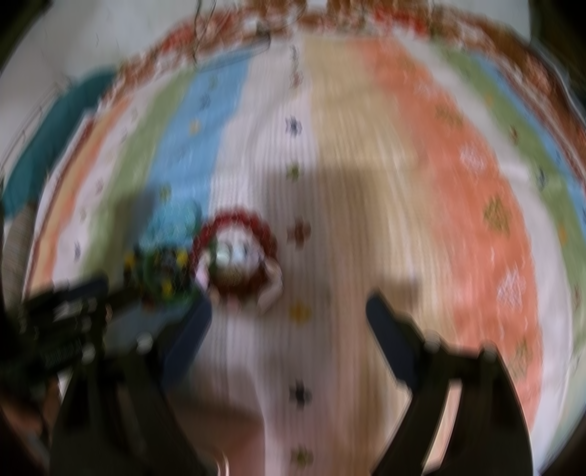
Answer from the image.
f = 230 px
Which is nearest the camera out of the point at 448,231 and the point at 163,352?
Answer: point at 163,352
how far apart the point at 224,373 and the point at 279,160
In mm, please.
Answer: 182
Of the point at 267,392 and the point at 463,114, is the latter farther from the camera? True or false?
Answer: True.
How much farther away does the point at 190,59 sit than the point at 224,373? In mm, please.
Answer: 254
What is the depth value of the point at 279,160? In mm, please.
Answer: 195
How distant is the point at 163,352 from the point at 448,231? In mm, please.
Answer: 194
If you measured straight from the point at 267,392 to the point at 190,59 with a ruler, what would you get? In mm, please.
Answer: 665
